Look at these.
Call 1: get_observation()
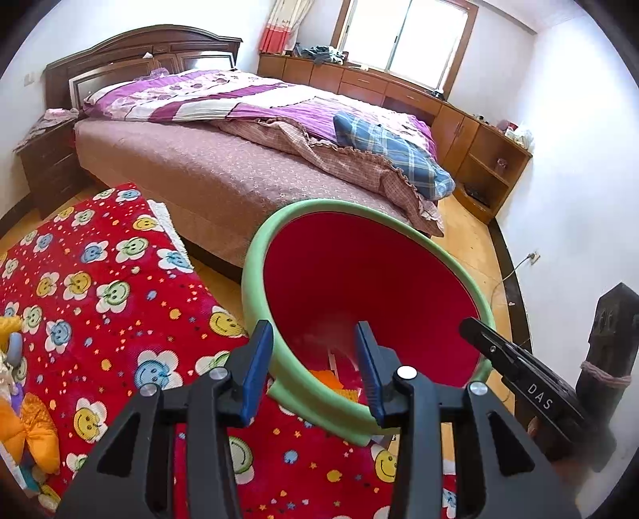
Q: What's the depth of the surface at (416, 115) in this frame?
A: 213.3 cm
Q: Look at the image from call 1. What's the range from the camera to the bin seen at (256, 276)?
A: 16.8 cm
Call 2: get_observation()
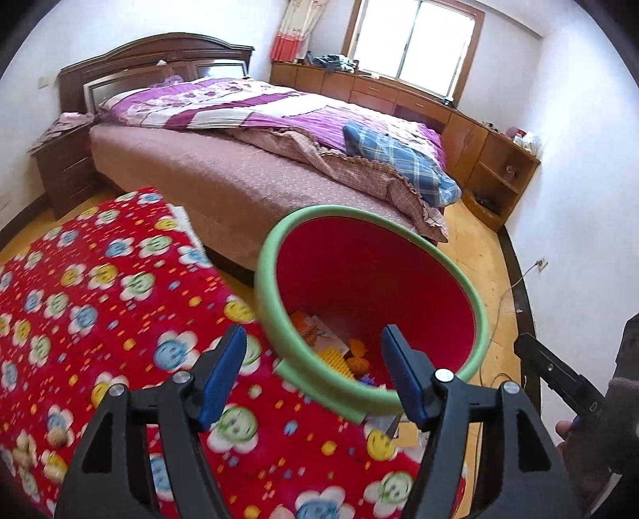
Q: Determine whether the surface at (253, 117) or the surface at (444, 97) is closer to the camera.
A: the surface at (253, 117)
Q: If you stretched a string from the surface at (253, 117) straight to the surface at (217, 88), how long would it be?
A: 118.3 cm
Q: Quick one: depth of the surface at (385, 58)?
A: 224.0 cm
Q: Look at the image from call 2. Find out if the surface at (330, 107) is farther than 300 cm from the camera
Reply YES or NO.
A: NO
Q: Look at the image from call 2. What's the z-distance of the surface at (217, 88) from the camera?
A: 140.5 cm
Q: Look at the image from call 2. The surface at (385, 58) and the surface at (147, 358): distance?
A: 357.1 cm
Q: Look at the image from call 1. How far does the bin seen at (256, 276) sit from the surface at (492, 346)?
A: 18.2 cm
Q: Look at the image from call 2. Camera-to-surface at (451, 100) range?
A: 208.3 cm
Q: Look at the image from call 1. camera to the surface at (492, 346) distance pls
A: 13.9 cm
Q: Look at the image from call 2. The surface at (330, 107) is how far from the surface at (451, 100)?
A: 191.1 cm
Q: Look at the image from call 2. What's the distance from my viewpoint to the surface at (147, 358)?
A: 14.9 cm
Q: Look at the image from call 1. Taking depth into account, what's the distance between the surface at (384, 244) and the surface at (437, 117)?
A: 256.6 cm
